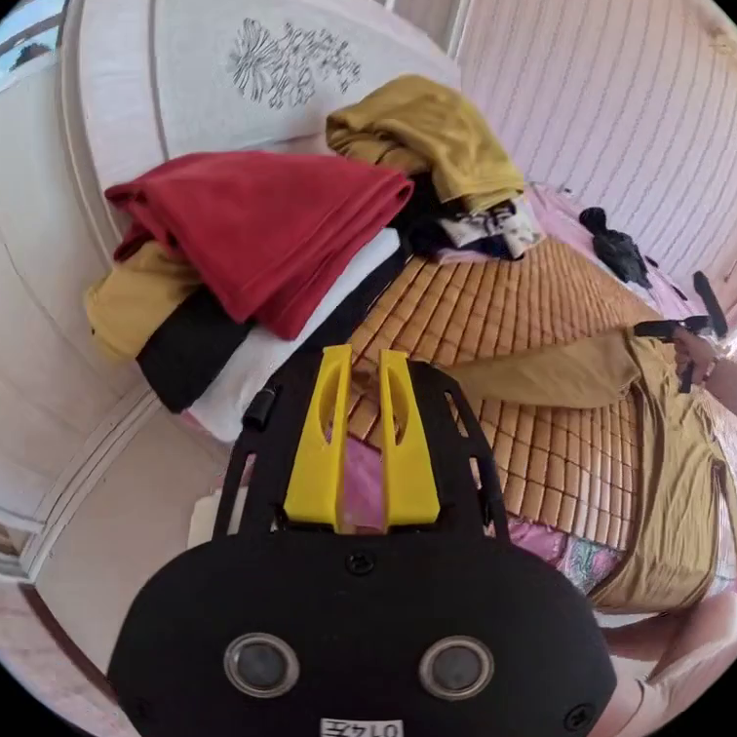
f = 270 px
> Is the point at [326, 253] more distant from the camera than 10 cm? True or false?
true
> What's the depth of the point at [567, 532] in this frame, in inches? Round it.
9 in
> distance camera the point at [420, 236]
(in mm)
446 mm
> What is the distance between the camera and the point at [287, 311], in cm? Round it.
24 cm
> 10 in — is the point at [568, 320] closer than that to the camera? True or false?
false
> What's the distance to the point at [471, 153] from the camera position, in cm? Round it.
33 cm
